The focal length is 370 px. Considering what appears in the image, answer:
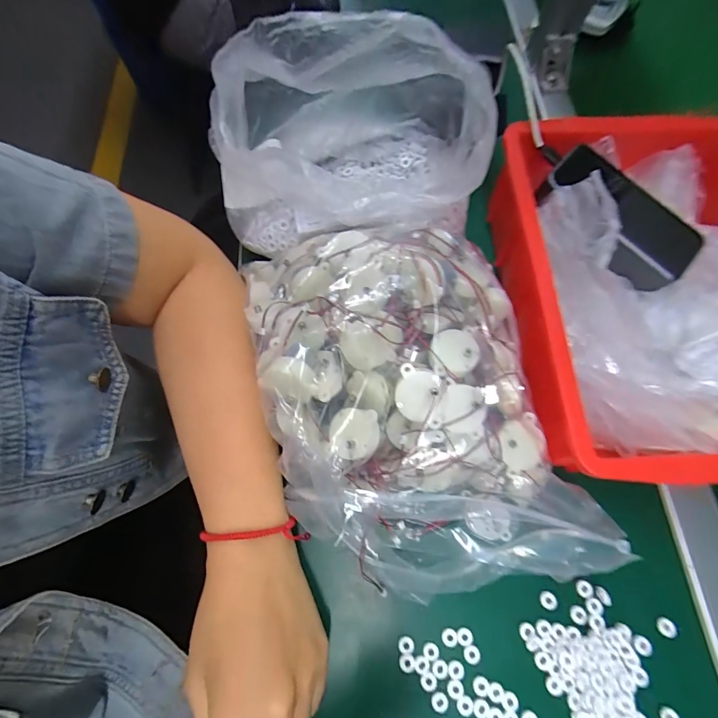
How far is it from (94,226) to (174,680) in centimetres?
35.6

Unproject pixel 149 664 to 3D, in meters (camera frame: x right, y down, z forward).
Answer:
(-0.168, 0.246, 0.302)

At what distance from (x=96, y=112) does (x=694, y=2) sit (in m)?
1.66

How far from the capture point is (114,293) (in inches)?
9.88

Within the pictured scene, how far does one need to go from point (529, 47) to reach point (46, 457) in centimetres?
63.2

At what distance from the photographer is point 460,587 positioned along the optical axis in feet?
0.83

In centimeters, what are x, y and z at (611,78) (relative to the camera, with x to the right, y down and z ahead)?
(36.2, -40.1, 53.1)

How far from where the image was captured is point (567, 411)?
26.2 centimetres

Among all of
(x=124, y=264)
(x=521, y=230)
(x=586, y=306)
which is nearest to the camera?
(x=124, y=264)

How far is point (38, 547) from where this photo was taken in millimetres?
221

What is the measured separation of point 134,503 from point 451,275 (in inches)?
11.60

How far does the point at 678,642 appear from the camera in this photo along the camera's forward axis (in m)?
0.27

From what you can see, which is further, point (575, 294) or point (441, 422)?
point (575, 294)

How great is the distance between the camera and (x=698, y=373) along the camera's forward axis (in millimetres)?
285

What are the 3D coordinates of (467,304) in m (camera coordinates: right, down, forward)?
(0.078, -0.039, 0.265)

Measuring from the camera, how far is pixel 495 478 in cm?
25.5

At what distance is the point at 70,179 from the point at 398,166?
0.26 metres

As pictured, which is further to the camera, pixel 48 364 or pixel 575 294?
pixel 575 294

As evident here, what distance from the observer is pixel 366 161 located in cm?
35.1

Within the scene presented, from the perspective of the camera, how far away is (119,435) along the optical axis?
0.891 feet

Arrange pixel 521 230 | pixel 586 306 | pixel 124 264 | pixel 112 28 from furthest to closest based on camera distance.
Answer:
pixel 112 28 → pixel 521 230 → pixel 586 306 → pixel 124 264

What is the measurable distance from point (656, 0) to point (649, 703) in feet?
2.30

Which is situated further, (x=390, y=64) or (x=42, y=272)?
(x=390, y=64)
